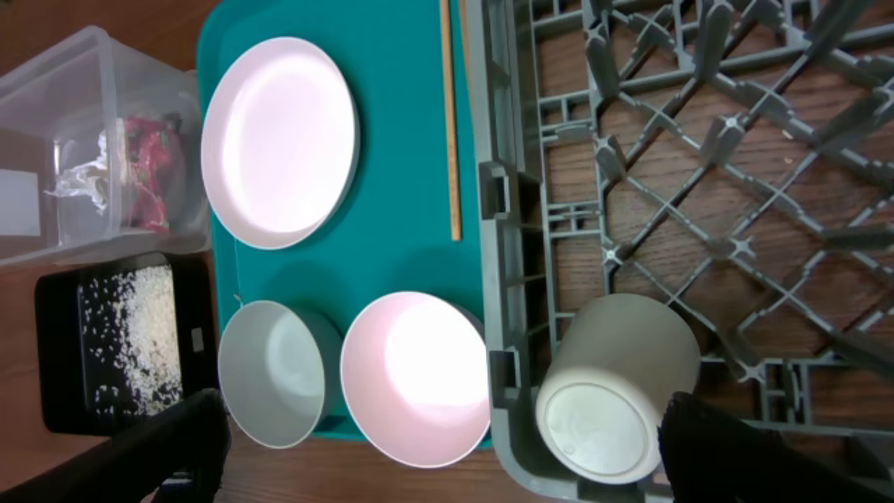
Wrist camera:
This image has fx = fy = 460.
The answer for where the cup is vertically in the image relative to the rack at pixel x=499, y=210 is down.
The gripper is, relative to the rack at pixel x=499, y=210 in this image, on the left.
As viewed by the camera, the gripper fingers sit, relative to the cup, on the left.
